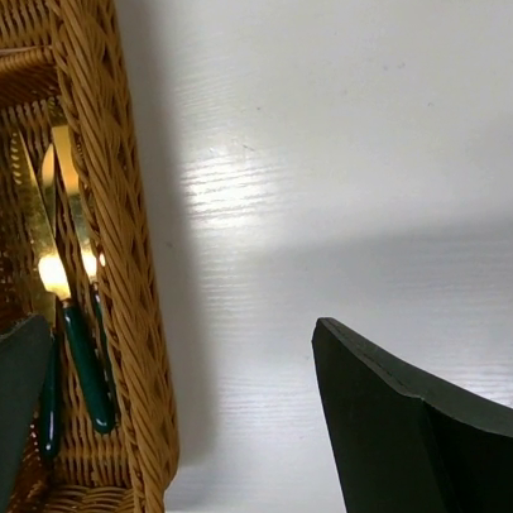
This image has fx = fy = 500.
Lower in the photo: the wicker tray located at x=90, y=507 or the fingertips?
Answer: The wicker tray located at x=90, y=507
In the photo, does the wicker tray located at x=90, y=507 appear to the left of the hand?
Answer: Yes
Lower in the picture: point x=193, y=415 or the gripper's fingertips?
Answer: Point x=193, y=415
